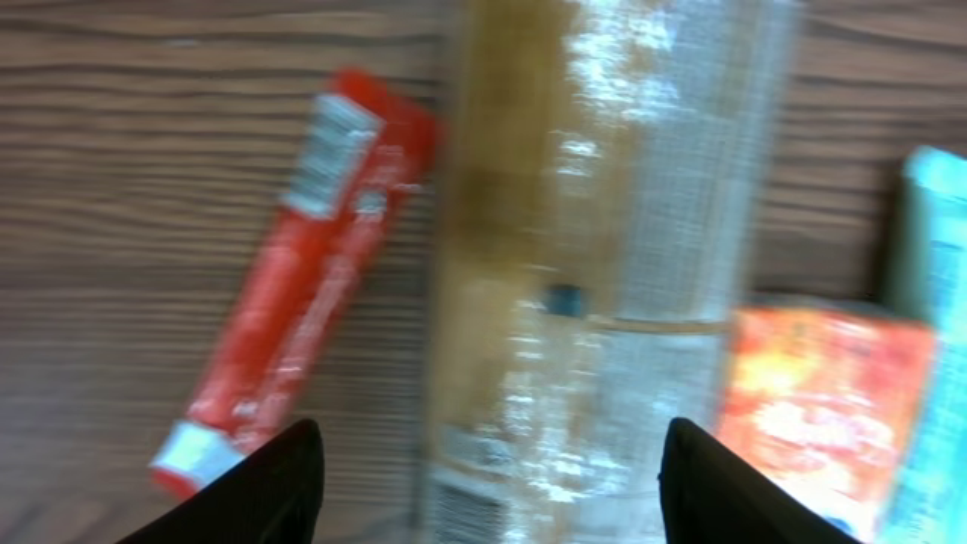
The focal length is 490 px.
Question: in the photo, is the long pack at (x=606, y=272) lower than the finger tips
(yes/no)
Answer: no

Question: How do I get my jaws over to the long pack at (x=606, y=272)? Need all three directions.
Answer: 2.9 cm right, 2.1 cm up, 3.3 cm forward

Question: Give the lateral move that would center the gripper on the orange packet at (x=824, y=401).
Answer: 9.4 cm right

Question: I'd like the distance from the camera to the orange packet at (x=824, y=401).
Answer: approx. 13.3 cm

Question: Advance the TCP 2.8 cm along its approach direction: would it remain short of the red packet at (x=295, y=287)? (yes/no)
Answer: yes

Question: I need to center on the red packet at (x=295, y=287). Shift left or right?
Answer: left

